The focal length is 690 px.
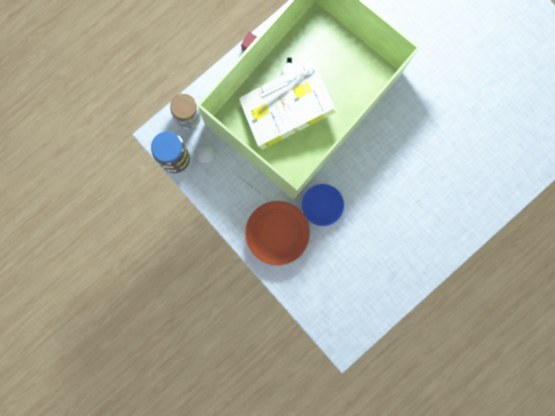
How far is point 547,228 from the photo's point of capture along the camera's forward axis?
7.857ft

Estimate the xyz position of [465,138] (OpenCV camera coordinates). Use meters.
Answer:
(0.418, -0.155, 1.546)

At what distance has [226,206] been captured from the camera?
1.520 meters

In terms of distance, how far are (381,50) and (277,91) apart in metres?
0.251

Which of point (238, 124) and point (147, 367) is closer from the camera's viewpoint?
point (238, 124)

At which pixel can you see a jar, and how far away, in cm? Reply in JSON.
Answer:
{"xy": [185, 111], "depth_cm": 144.1}

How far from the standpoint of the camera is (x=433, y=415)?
232.4 cm

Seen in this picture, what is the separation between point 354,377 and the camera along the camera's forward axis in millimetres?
2331

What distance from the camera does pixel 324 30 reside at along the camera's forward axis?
156.0 centimetres

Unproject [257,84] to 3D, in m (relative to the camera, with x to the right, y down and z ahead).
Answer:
(-0.046, -0.276, 1.545)

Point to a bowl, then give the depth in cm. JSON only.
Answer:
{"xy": [323, 204], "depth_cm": 152.0}

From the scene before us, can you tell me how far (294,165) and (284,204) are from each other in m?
0.095

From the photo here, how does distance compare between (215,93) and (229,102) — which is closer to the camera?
(215,93)

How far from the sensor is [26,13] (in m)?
2.430

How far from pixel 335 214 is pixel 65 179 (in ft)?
4.002

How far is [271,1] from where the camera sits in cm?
245.3

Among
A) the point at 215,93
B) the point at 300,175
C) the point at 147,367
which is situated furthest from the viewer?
the point at 147,367

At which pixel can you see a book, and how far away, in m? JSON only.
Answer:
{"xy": [287, 107], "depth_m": 1.476}

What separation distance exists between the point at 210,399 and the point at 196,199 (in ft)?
3.388

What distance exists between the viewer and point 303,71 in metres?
1.481
